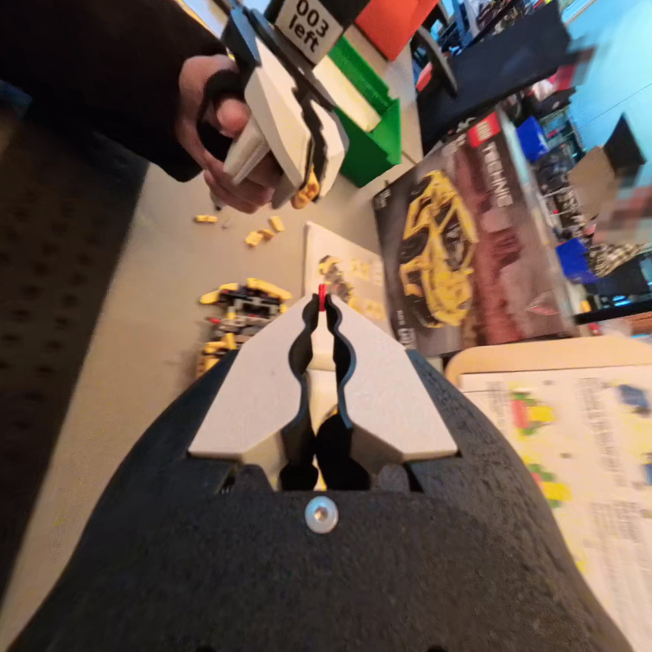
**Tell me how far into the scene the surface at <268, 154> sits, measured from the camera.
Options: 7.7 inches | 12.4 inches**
7.7 inches

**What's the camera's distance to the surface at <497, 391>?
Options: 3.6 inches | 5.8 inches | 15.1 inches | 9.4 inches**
15.1 inches

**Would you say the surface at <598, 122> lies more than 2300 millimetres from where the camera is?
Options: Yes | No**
Yes

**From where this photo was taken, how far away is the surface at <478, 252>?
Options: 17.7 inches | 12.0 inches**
17.7 inches

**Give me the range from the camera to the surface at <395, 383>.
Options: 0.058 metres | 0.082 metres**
0.082 metres

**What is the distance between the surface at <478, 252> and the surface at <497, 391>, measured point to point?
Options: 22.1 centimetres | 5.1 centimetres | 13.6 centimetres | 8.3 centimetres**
22.1 centimetres

